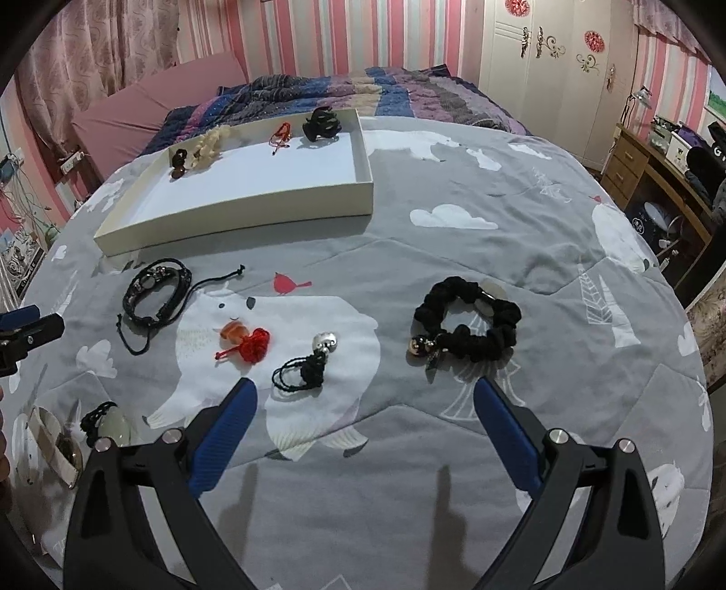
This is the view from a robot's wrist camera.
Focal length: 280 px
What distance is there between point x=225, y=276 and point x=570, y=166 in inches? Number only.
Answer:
20.3
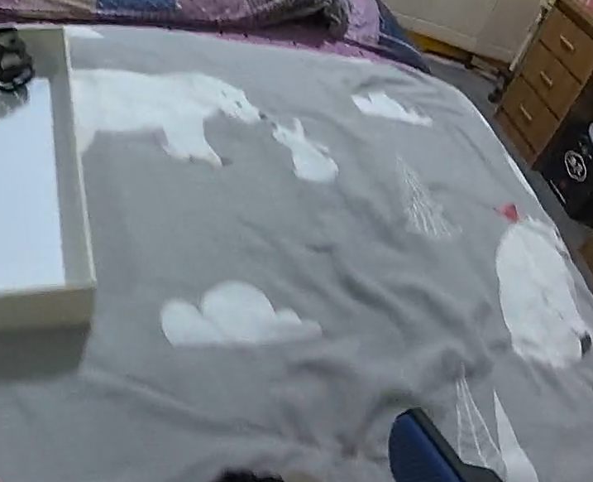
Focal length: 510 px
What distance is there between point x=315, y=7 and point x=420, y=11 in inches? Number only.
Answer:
68.4
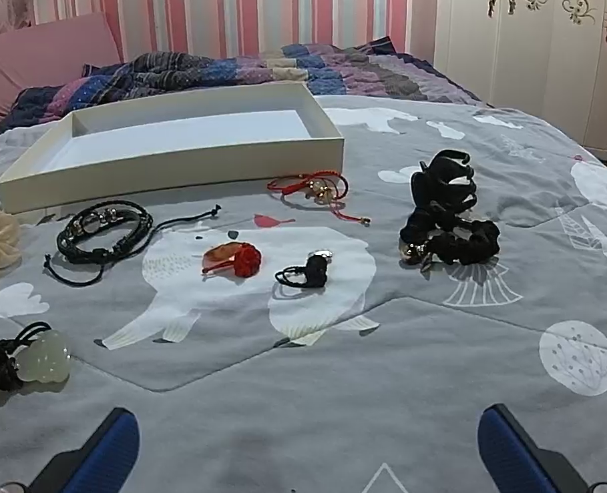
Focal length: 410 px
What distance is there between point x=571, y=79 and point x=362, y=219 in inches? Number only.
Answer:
111.1
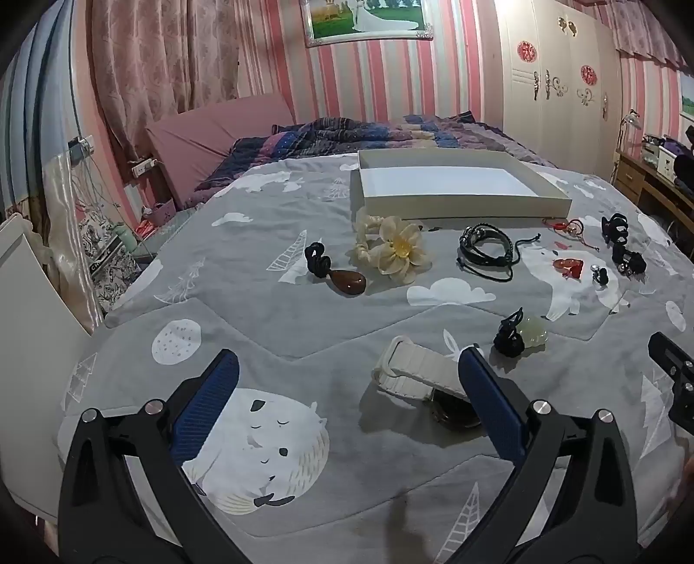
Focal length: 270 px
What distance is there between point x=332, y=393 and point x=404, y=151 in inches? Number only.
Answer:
18.4
